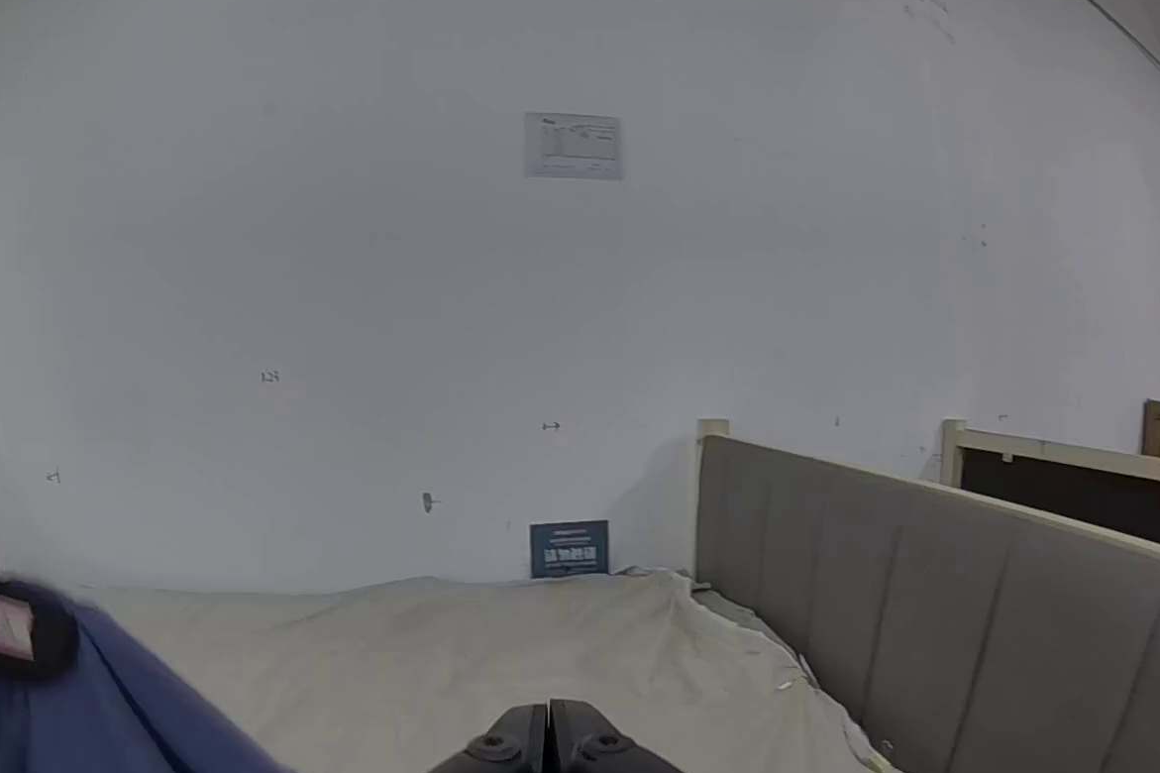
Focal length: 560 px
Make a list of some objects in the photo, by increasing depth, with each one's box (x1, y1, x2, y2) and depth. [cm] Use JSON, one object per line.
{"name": "white paper notice", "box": [525, 113, 623, 179], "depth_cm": 112.6}
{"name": "dark rectangular sign", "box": [530, 520, 609, 579], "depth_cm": 124.8}

